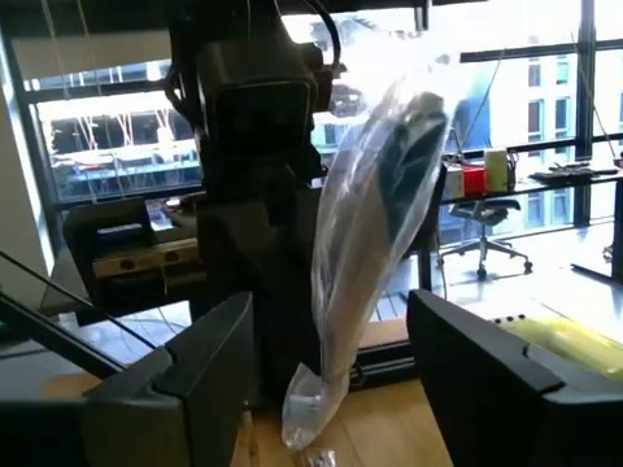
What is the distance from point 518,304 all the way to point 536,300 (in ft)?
0.465

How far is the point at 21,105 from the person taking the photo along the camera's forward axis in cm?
289.3

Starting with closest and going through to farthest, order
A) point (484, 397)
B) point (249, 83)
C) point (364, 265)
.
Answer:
point (484, 397), point (364, 265), point (249, 83)

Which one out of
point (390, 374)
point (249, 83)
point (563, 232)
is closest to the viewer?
point (249, 83)

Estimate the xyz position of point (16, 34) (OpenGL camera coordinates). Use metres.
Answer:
(-2.013, 1.357, -2.767)

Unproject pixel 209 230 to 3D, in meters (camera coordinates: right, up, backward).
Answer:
(-0.045, 0.001, -0.185)

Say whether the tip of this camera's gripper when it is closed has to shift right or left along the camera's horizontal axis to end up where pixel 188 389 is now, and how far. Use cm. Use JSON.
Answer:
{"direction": "left", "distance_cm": 2.4}

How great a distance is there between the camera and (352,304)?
124 mm

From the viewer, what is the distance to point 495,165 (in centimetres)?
220.2

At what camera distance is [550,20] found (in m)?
3.525

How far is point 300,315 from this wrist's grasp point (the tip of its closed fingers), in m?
0.054

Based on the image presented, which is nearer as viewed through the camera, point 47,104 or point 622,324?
point 622,324

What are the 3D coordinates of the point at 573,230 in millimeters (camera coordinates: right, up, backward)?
(2361, 29, -3850)

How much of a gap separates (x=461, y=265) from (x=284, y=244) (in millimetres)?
3563

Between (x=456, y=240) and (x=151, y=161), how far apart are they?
100.38 inches

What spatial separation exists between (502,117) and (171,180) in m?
2.848

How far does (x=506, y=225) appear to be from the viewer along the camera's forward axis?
12.283 feet

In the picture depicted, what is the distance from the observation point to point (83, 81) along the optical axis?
2.941m

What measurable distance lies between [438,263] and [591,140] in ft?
6.379

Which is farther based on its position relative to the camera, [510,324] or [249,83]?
[510,324]

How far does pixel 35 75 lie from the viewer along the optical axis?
286.6 centimetres

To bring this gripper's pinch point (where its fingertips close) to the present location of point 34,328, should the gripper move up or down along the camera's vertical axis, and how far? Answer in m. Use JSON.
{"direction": "down", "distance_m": 0.086}

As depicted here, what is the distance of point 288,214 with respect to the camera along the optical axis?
20.5 centimetres

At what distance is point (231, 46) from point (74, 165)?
3.405 meters

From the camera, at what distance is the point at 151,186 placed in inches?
126.49

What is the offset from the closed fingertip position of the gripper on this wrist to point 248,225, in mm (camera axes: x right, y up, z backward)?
(-35, 22, -74)

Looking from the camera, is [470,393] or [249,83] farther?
[249,83]
